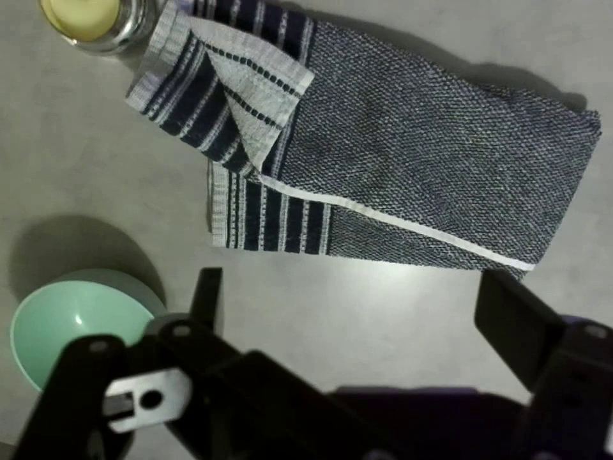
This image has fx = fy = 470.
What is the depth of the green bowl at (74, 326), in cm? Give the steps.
Real size ≈ 14.8 cm
Edges: (12, 354), (145, 284)
Size in the image = √((145 − 12)² + (354 − 284)²) = 150 px
Depth = focal length × real size ÷ size in the image = 470 × 14.8 ÷ 150 = 46.4 cm
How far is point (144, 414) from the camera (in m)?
0.114
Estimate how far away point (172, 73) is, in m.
0.389
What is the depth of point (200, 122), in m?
0.395
